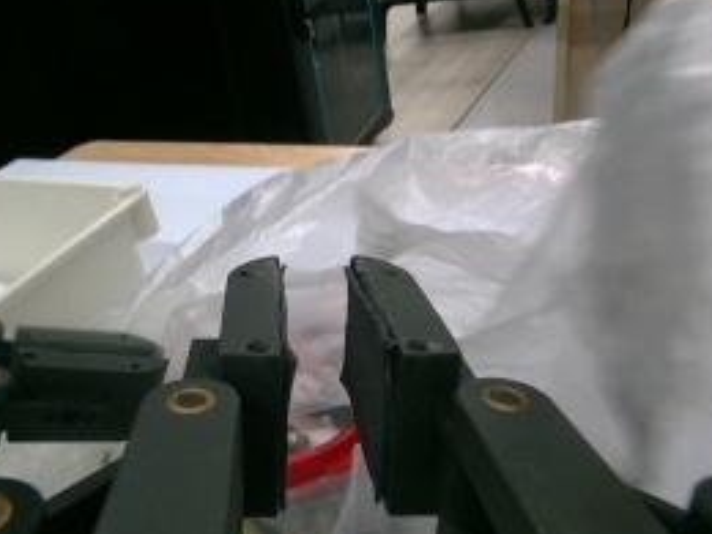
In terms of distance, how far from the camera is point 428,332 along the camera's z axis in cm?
8.0

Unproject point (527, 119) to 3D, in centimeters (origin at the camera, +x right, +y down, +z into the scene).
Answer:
(57.8, -50.7, 215.4)

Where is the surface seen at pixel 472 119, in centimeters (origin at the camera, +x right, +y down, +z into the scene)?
(40.7, -52.8, 222.3)

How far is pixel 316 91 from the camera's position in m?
1.641

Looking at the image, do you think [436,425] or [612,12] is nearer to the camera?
[436,425]

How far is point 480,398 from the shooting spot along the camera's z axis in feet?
0.231

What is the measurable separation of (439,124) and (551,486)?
2278 mm

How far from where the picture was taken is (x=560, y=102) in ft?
5.030

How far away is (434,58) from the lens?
2.938 metres

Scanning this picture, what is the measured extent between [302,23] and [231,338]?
158.2cm

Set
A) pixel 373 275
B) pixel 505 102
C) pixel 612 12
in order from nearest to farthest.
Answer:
pixel 373 275
pixel 612 12
pixel 505 102

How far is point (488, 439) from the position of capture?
0.063m

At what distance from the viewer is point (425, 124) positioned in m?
2.280

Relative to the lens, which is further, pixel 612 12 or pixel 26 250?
pixel 612 12

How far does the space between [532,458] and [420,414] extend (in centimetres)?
1.8

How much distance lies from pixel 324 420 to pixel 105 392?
0.058m

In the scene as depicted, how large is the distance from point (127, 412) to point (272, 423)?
0.293 ft

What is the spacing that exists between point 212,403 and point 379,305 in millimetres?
30

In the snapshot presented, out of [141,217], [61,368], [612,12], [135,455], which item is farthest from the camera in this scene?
[612,12]

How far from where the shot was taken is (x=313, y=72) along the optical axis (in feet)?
5.273

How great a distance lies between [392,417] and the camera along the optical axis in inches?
3.03

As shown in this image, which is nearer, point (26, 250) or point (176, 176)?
point (26, 250)

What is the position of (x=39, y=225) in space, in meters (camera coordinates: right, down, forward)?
(-0.199, -0.026, 0.354)
